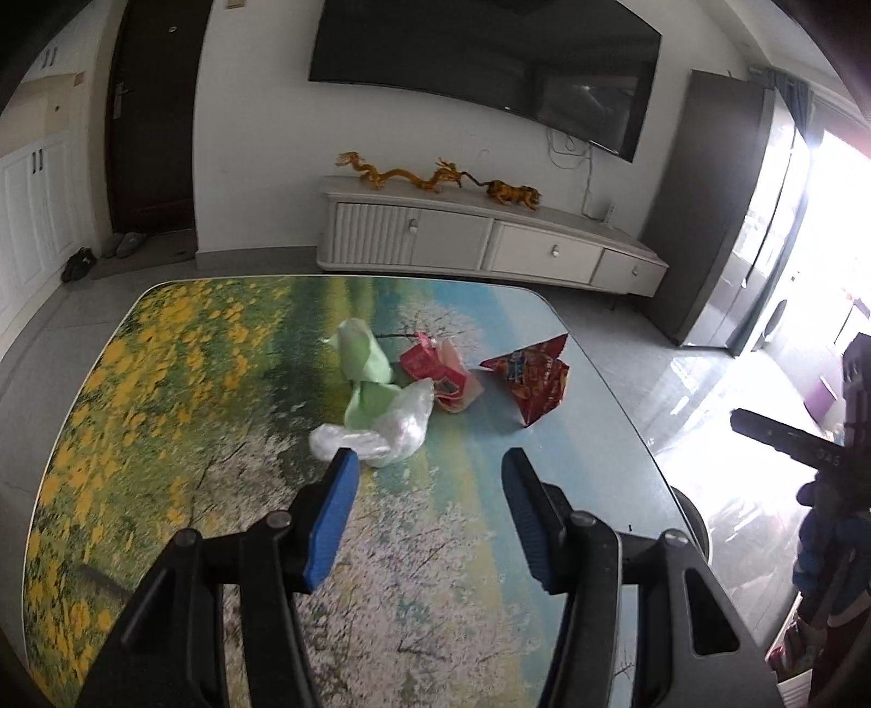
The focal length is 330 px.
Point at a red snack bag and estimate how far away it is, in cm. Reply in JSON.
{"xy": [533, 372], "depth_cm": 27.7}
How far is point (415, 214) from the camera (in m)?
1.08
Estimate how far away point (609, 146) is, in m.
1.21
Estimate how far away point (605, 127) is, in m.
1.14
